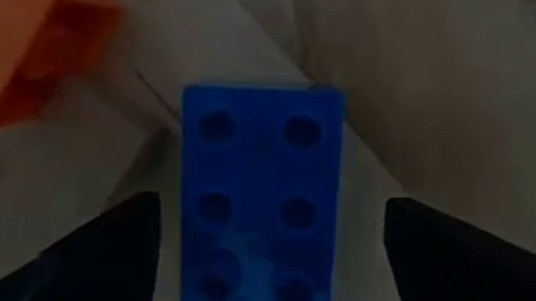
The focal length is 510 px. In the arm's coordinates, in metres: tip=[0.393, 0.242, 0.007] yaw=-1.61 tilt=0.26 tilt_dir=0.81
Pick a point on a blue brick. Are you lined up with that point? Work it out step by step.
Blue brick: at (257, 234)
Where the gripper would land: (281, 212)
Gap right in the image: about -0.004 m
Gap up in the image: about -0.002 m
Image right, in the arm's axes = (cos(yaw), sin(yaw)) = (cos(-1.61), sin(-1.61)) = (-0.039, -0.999)
Image up, in the arm's axes = (-sin(yaw), cos(yaw)) = (0.999, -0.039)
Move = gap right * image right + gap up * image up = -0.004 * (-0.039, -0.999) + (-0.002) * (0.999, -0.039) = (-0.002, 0.004) m
Goal = tip + move = (0.393, 0.242) + (-0.002, 0.004) = (0.391, 0.246) m
Length of the move = sqrt((-0.002)^2 + 0.004^2) = 0.004 m
Lined up (within 0.02 m)? 0.004 < 0.02, so yes
